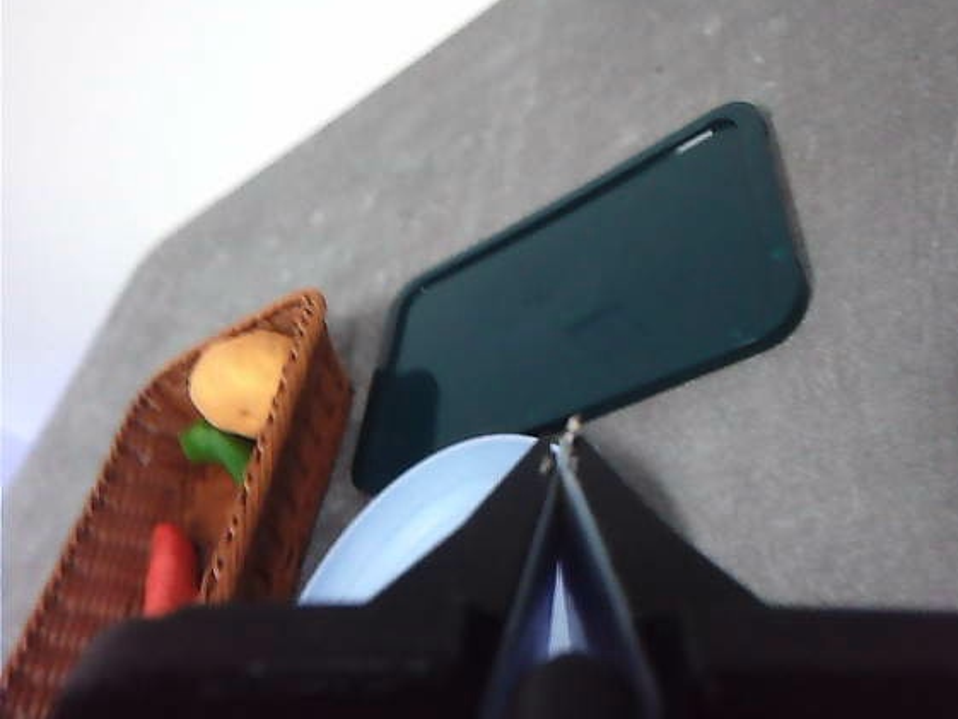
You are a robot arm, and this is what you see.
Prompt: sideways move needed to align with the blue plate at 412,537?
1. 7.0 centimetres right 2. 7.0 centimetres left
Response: 2.

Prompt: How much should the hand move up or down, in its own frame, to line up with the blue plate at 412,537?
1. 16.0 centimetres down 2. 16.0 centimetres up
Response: 1.

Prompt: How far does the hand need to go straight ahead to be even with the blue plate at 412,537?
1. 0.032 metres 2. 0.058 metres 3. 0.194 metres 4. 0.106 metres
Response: 3.

